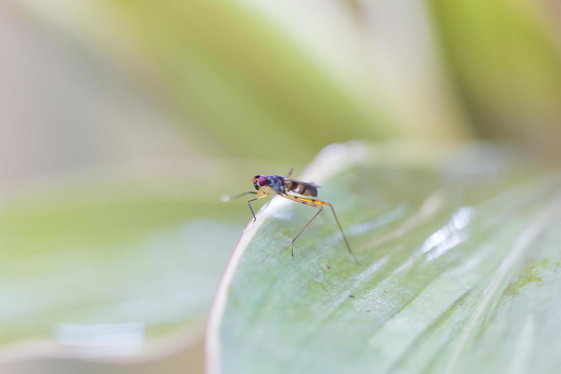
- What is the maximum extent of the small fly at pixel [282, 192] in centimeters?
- Approx. 1.2 centimetres
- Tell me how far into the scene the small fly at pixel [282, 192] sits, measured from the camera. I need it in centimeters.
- Approx. 6.4 centimetres
